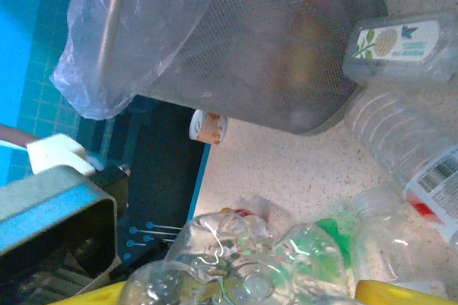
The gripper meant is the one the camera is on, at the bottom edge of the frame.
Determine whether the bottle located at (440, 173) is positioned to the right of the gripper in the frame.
Yes.
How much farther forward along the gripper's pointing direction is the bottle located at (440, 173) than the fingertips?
0.120 meters.
